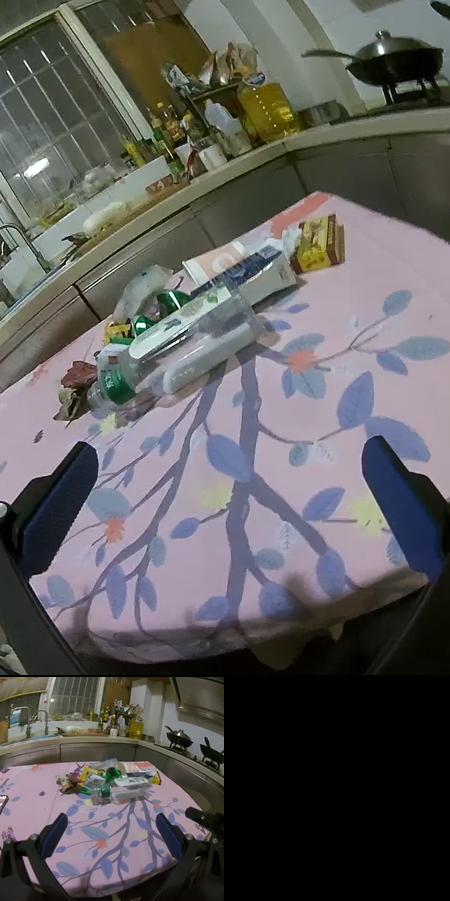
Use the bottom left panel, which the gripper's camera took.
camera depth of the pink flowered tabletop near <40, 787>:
13 inches.
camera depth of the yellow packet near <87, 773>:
16 inches.
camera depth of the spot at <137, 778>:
14 inches.
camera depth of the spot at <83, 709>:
42 inches.
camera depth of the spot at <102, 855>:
8 inches.
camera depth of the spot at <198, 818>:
4 inches.
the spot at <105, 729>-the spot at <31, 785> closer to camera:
The spot at <31, 785>.
